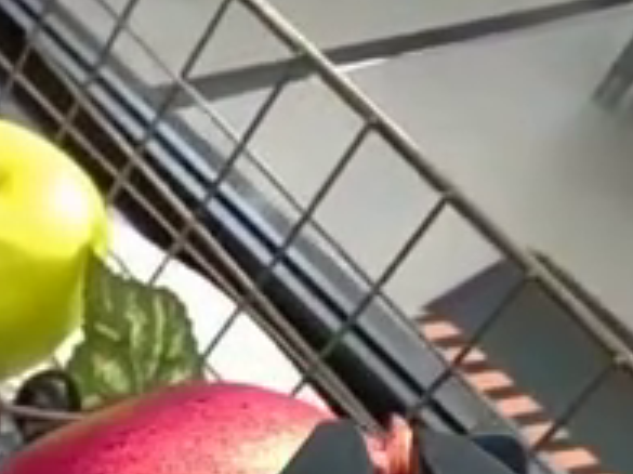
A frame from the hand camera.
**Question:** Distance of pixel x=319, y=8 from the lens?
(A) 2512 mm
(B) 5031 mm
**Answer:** (A) 2512 mm

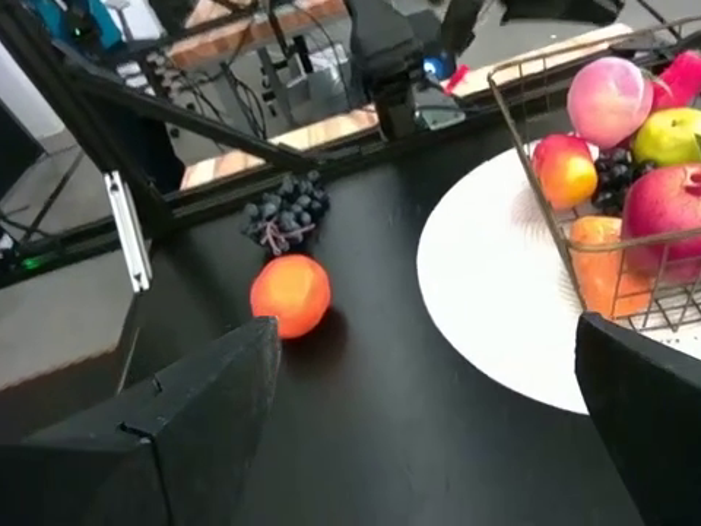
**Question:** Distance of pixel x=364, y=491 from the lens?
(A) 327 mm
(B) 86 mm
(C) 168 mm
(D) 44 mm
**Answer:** (A) 327 mm

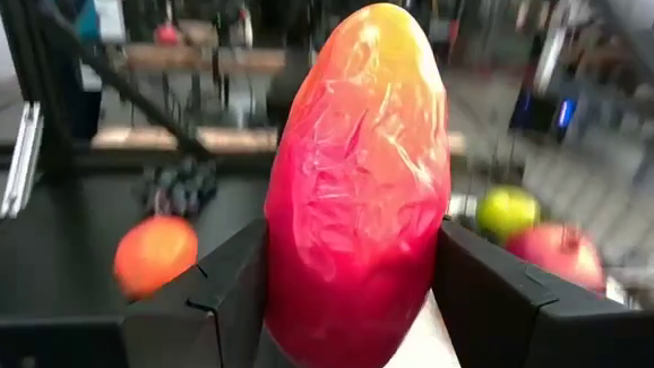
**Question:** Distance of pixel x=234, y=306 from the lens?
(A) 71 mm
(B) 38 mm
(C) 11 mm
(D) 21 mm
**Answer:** (A) 71 mm

